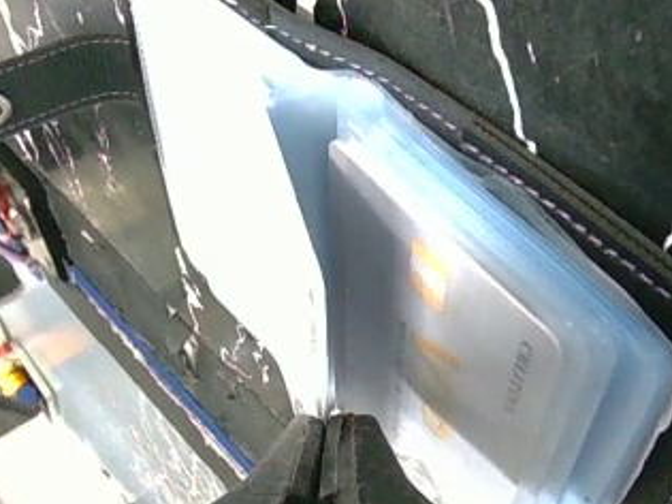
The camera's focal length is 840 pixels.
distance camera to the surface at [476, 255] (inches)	4.7
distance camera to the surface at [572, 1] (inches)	4.1
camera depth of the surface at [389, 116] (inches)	5.3
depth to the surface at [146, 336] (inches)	15.2
